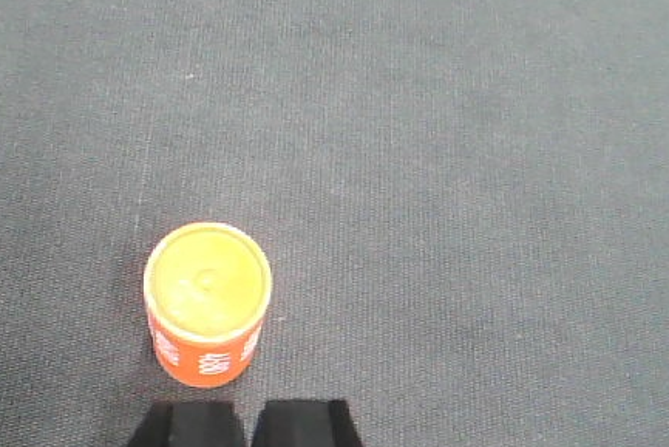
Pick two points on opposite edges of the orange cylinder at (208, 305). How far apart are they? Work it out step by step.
Real size ≈ 4.2 cm
Endpoints: (146, 305), (266, 305)
Size in pixels = 266 - 146 = 120 px
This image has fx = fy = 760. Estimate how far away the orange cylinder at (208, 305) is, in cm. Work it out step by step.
Distance from the camera = focal length · real size / size in pixels = 760 · 4.2 / 120 = 26.6 cm
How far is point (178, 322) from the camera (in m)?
0.260
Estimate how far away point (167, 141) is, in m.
0.377
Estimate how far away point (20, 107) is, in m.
0.381
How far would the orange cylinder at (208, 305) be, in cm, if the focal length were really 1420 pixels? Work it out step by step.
Distance from the camera = focal length · real size / size in pixels = 1420 · 4.2 / 120 = 49.7 cm
